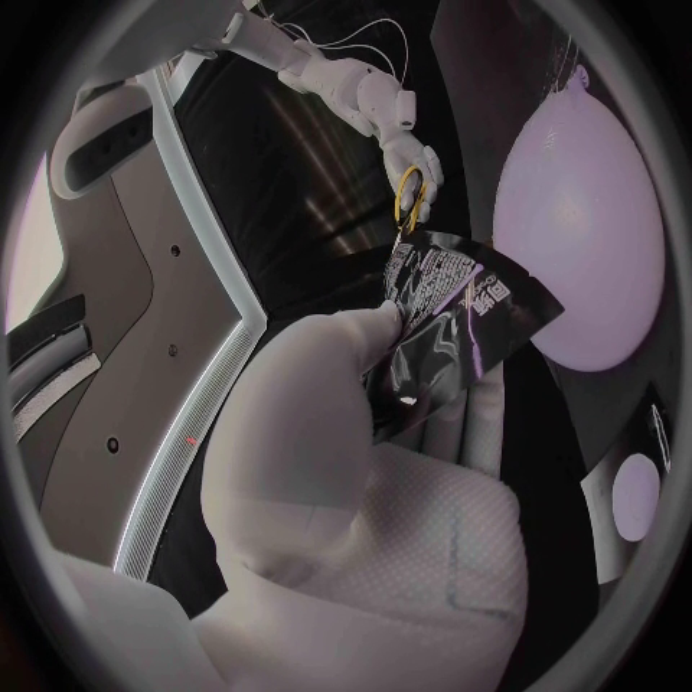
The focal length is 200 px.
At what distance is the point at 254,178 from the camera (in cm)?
108.6

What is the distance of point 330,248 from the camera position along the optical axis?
1342 millimetres

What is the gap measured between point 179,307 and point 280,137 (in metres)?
1.11

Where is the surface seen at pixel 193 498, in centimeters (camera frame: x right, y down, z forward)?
(-84.5, 66.6, 74.4)

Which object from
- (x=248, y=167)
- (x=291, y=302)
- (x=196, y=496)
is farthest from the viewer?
(x=291, y=302)

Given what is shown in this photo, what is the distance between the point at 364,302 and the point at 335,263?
13.38 inches

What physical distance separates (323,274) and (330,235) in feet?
0.84

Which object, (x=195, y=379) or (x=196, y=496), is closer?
(x=196, y=496)

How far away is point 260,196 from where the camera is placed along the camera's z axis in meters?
1.16

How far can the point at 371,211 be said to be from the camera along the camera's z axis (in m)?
1.16

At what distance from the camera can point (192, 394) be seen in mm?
1025

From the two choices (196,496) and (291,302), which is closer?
(196,496)

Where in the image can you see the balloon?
(584, 244)

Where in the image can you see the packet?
(447, 325)

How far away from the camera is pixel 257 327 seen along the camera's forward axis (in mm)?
1609

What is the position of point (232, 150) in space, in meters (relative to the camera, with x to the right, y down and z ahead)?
(-0.812, -1.100, 0.971)

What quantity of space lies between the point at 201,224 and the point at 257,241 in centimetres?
45.6

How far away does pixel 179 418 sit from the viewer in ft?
3.00

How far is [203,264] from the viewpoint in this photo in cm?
116.0
